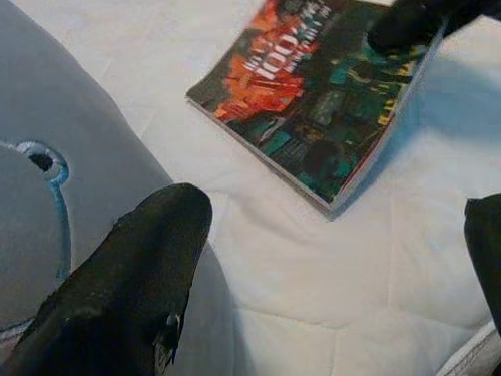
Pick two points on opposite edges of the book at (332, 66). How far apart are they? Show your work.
Physical size ≈ 15.5 cm
Opposite edges: (258, 157), (383, 5)
Size in pixels = √((383 - 258)² + (157 - 5)²) = 197 px
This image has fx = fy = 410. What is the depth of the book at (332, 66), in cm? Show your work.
Depth = focal length × physical size / size in pixels = 410 × 15.5 / 197 = 32.3 cm
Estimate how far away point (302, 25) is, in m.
0.366
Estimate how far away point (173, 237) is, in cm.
8.1
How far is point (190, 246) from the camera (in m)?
0.091
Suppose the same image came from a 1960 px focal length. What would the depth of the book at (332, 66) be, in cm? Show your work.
Depth = focal length × physical size / size in pixels = 1960 × 15.5 / 197 = 154.2 cm
